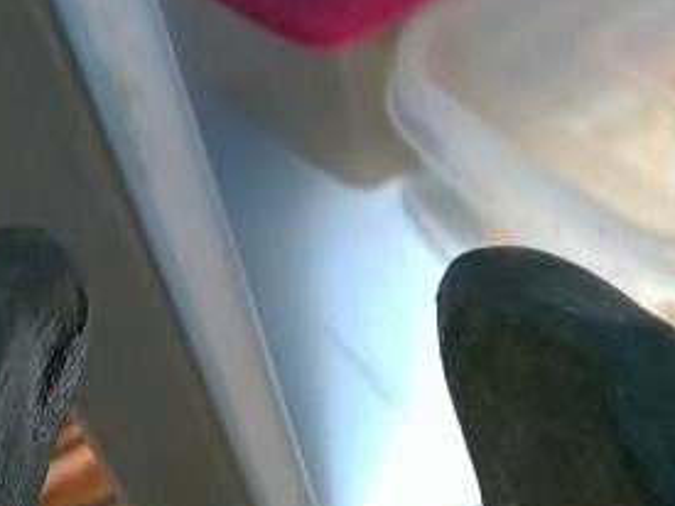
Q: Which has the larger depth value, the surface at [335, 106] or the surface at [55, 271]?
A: surface at [335, 106]
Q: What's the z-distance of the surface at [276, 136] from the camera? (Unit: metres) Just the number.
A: 0.354
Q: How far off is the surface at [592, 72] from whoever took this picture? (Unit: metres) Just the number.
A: 0.325
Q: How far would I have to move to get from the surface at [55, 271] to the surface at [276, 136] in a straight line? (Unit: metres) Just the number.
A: 0.259
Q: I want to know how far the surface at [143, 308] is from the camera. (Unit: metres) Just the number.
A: 0.156
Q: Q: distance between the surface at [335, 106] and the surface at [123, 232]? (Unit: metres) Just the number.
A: 0.204
